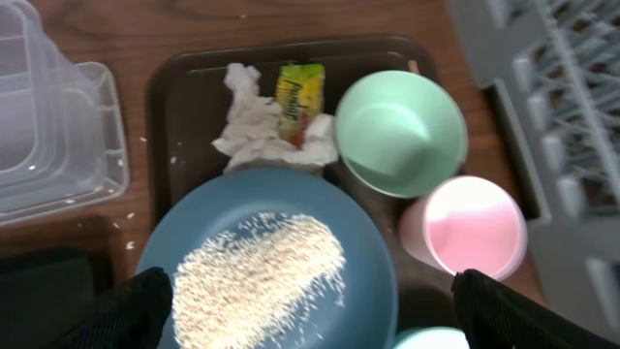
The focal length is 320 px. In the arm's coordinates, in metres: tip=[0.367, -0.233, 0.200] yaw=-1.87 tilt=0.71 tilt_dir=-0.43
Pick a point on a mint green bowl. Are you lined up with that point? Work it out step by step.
Mint green bowl: pixel (401, 129)
Where the gripper would land if lowered vertically: (285, 264)
Gap right in the image ≈ 0.115 m
Gap up in the image ≈ 0.133 m
Image right, in the arm's axes = (cos(yaw), sin(yaw)) = (cos(-1.87), sin(-1.87)) = (-0.295, -0.956)
Image up, in the arm's axes = (-sin(yaw), cos(yaw)) = (0.956, -0.295)
Move = gap right × image right + gap up × image up = 0.115 × (-0.295, -0.956) + 0.133 × (0.956, -0.295) = (0.093, -0.149) m
Goal = tip + move = (0.367, -0.233) + (0.093, -0.149) = (0.460, -0.382) m
Length of the move = √(0.093² + (-0.149)²) = 0.176 m
Lined up (within 0.02 m)? 0.176 ≥ 0.02, so no
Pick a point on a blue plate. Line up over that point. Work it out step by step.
Blue plate: pixel (250, 192)
Where the gripper would land if lowered vertically: (285, 264)
Gap right in the image ≈ -0.033 m
Gap up in the image ≈ 0.061 m
Image right, in the arm's axes = (cos(yaw), sin(yaw)) = (cos(-1.87), sin(-1.87)) = (-0.295, -0.956)
Image up, in the arm's axes = (-sin(yaw), cos(yaw)) = (0.956, -0.295)
Move = gap right × image right + gap up × image up = -0.033 × (-0.295, -0.956) + 0.061 × (0.956, -0.295) = (0.068, 0.014) m
Goal = tip + move = (0.367, -0.233) + (0.068, 0.014) = (0.435, -0.219) m
Length of the move = √(0.068² + 0.014²) = 0.069 m
Lined up already (within 0.02 m)? 0.069 ≥ 0.02, so no
